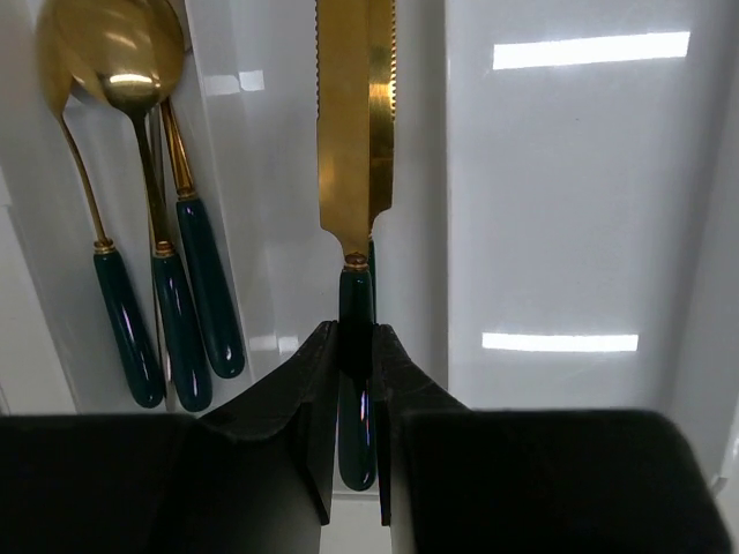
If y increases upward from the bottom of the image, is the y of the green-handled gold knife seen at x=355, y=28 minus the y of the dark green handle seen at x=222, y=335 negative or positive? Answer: Positive.
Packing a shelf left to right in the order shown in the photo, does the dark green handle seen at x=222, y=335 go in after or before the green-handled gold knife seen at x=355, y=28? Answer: Before.
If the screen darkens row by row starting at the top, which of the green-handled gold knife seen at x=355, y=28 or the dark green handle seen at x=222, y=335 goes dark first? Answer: The green-handled gold knife.
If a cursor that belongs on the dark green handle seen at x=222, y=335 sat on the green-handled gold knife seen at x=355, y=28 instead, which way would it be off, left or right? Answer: Right.
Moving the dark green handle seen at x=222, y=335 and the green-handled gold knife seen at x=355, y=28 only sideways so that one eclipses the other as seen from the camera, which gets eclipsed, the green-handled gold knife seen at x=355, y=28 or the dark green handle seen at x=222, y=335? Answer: The dark green handle.
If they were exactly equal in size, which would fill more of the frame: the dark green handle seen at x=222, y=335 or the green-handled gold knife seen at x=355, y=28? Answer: The green-handled gold knife.
